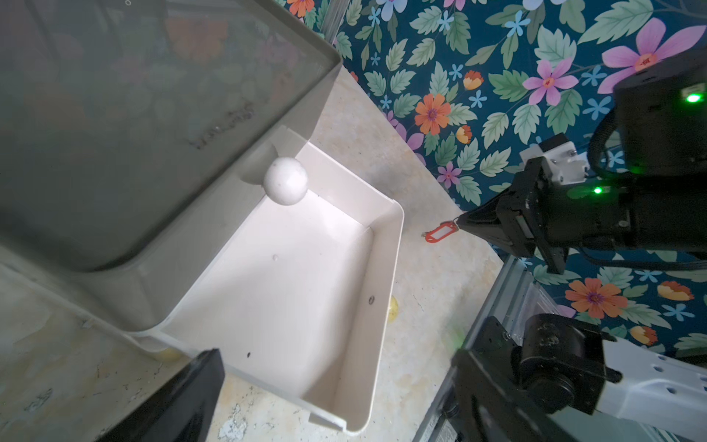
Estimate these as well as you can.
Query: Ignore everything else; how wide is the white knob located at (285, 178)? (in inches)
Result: approx. 1.0 inches
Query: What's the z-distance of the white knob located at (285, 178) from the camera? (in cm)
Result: approx. 14.4 centimetres
